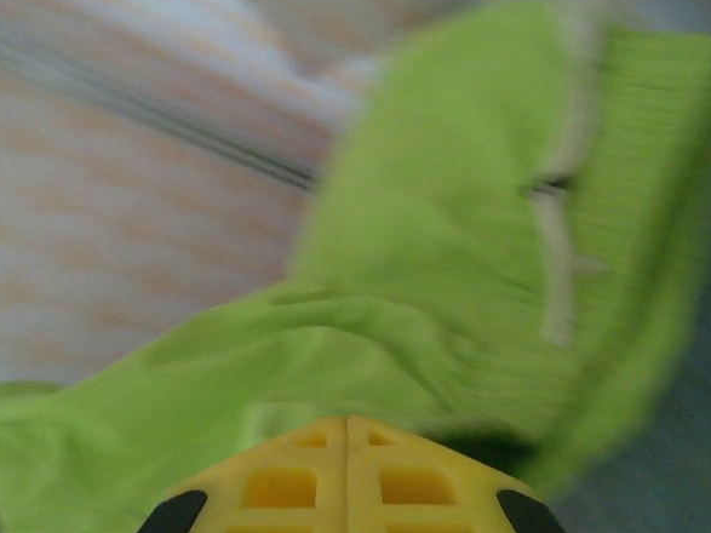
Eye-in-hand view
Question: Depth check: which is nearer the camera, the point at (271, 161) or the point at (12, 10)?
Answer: The point at (12, 10)

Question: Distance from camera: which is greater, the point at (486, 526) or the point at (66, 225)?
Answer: The point at (66, 225)

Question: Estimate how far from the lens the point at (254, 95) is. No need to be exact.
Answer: About 68 cm

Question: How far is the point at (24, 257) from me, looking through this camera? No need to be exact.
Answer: About 67 cm

